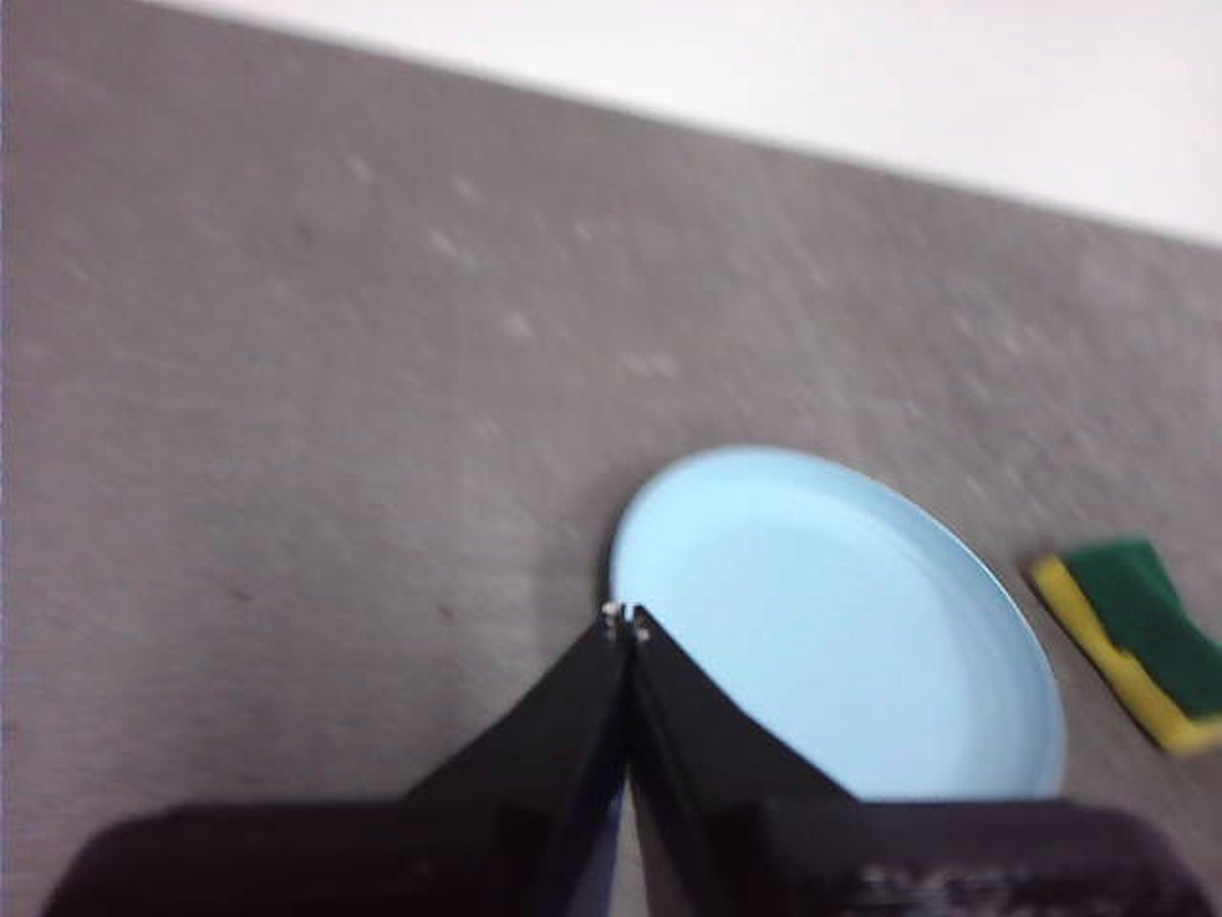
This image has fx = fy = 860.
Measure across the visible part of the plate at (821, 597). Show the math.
True span ~ 20.7 cm
Edges: (657, 477), (1059, 781)
Span in the image = sqrt((1059 - 657)**2 + (781 - 477)**2) = 504 px
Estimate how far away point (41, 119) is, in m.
0.467
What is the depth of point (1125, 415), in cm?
62.4
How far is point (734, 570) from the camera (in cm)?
39.3
